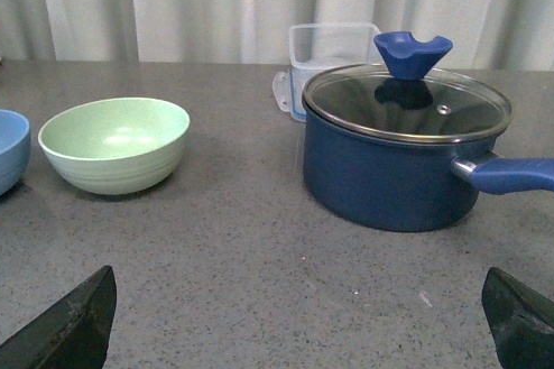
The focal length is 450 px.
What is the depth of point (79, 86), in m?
0.668
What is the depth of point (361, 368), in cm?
25.1
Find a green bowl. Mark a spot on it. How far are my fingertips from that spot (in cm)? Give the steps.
Where the fingertips would meet: pixel (289, 278), depth ≈ 10.0 cm
Green bowl: pixel (117, 145), depth ≈ 46.4 cm
Forward = object depth - fingertip depth = 46.4 - 10.0 = 36.4 cm
Right of the fingertips ≈ -15.0 cm
Down from the fingertips ≈ -5.7 cm
Total distance = √(forward² + right² + down²) = √(36.4² + (-15.0)² + (-5.7)²) = 39.8 cm
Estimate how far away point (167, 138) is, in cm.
46.3
